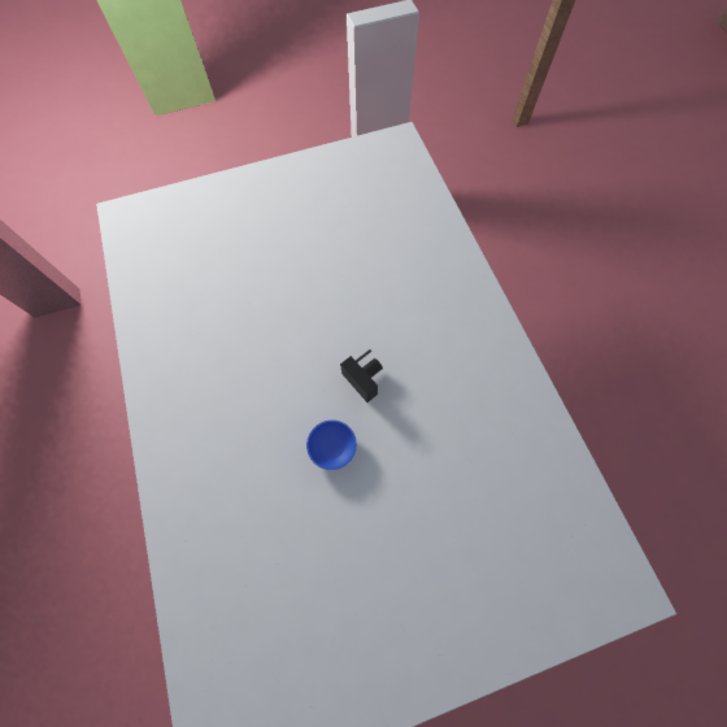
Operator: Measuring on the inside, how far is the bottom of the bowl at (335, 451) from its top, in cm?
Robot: 3.6 centimeters.
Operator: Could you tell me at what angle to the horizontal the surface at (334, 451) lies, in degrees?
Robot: 2 deg.
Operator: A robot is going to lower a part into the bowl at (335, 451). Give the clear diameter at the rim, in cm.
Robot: 11.3 centimeters.
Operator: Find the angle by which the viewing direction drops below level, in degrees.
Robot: 68 deg.
